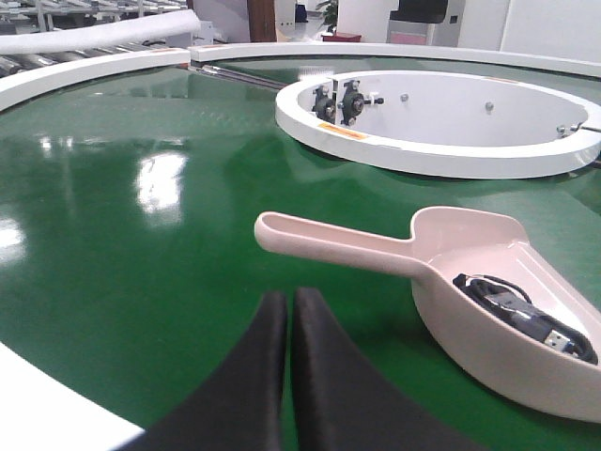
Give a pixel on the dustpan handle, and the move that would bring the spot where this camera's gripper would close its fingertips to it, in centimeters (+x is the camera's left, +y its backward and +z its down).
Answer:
(329, 243), offset (-2.8, -19.0, -0.5)

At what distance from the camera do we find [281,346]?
3.54 inches

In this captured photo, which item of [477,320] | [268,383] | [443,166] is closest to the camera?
[268,383]

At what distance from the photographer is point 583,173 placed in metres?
0.663

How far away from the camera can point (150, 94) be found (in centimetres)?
101.9

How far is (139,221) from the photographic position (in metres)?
0.500

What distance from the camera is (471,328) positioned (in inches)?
11.68

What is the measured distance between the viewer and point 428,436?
0.060m

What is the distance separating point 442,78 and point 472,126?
137 mm

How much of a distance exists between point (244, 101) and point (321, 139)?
1.186ft

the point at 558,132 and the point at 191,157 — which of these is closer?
the point at 191,157

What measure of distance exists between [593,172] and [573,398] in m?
0.510

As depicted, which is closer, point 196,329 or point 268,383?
point 268,383

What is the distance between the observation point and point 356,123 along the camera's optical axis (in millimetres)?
1134

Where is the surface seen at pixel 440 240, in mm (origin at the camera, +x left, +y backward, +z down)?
(-147, -441, 32)

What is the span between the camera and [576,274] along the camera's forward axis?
1.423 feet

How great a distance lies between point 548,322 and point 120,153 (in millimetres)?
572

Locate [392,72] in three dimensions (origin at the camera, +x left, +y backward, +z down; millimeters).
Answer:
(-260, -1143, -328)
